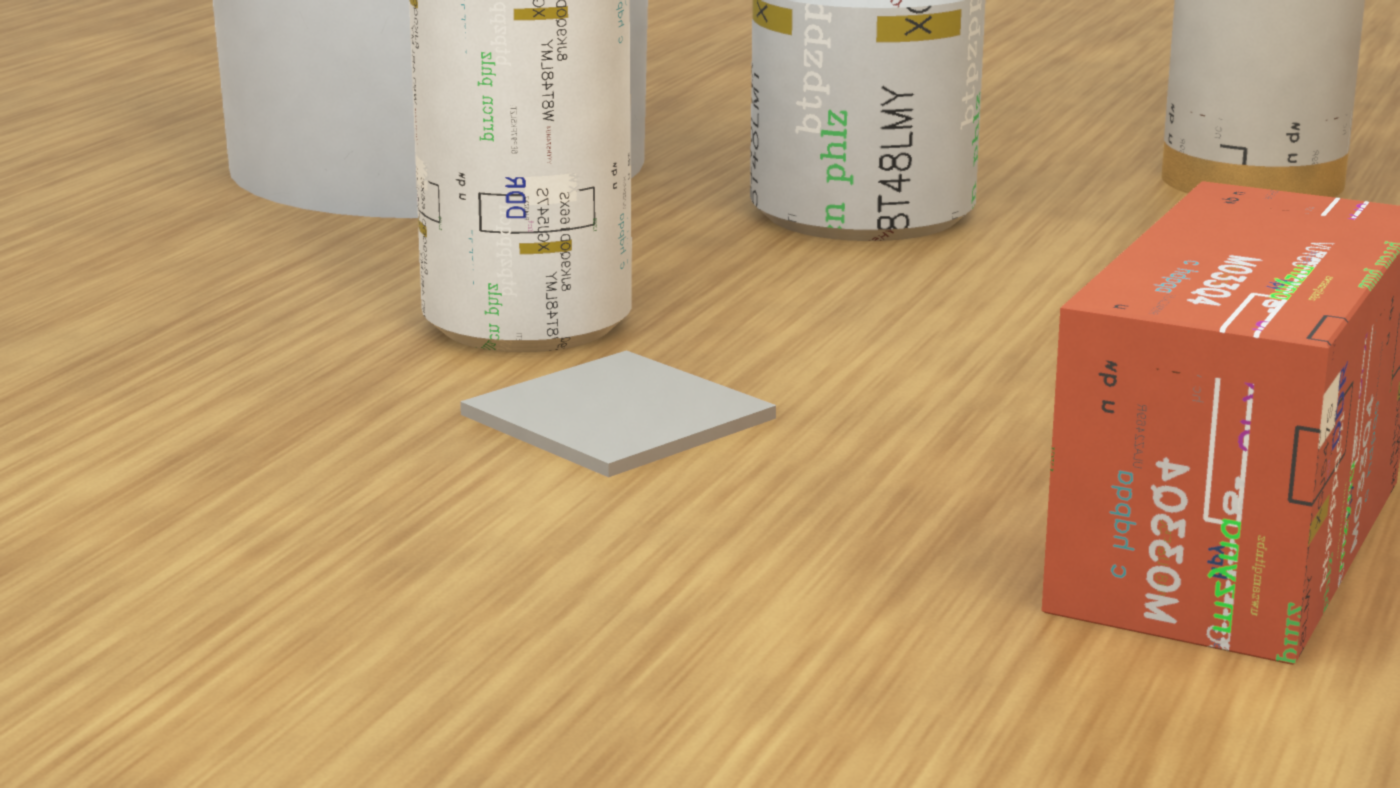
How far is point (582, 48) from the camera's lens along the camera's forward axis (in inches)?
26.64

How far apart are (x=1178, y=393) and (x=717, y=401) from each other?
0.18 metres

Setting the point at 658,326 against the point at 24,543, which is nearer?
the point at 24,543

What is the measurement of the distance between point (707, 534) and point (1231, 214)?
15.5cm

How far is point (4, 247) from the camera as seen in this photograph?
810mm

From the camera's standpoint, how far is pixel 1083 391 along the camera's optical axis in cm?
51.7

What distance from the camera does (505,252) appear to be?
69.2 centimetres

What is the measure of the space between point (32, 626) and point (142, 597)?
0.088 ft

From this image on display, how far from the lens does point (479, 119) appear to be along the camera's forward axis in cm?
67.9

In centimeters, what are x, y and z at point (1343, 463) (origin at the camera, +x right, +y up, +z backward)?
(14.8, -1.6, -53.0)

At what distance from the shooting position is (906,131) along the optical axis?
80.3 cm

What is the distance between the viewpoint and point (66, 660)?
516mm

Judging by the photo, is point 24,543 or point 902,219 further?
point 902,219

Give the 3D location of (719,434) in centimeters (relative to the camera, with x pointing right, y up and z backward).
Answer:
(0.5, -1.1, -64.2)

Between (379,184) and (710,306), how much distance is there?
158mm

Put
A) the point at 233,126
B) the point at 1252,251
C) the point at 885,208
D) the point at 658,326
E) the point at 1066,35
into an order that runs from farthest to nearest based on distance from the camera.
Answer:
the point at 1066,35, the point at 233,126, the point at 885,208, the point at 658,326, the point at 1252,251

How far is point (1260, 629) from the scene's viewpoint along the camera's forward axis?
1.692 feet

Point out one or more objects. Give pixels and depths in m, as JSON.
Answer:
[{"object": "box", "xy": [1226, 420], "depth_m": 0.504}]
